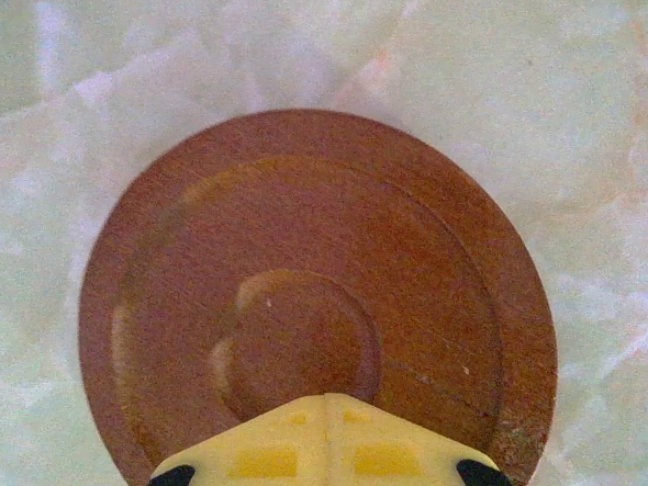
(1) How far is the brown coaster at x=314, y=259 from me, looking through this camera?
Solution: Looks like 95 millimetres.
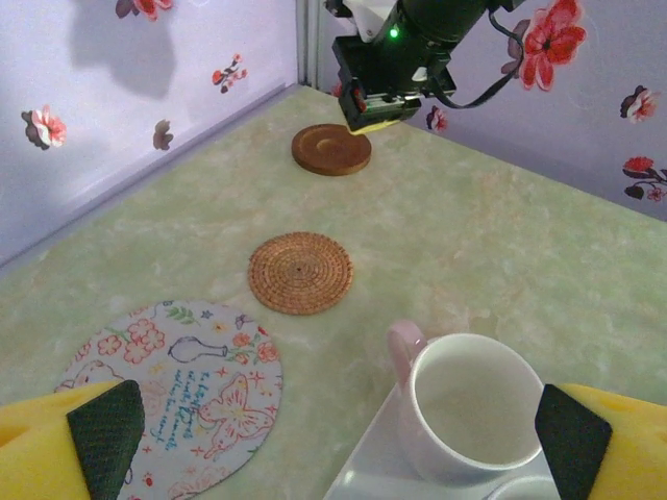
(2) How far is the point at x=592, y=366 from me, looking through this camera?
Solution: Looks like 370 millimetres.
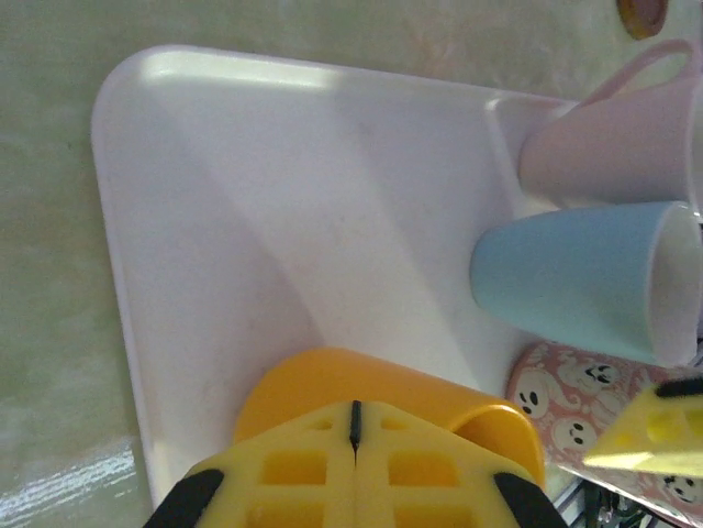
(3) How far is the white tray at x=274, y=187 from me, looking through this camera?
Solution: Looks like 188 millimetres.
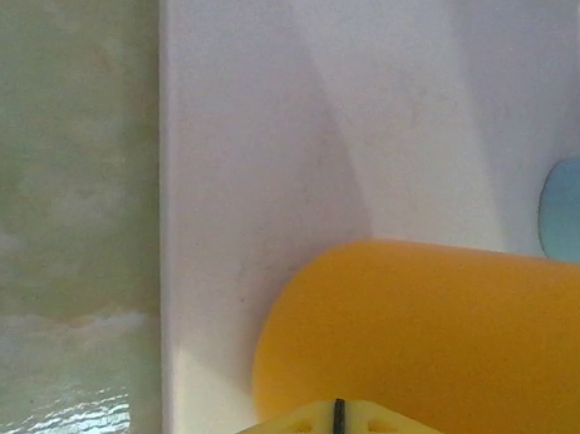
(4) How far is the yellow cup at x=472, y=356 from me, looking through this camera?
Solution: Looks like 96 millimetres.
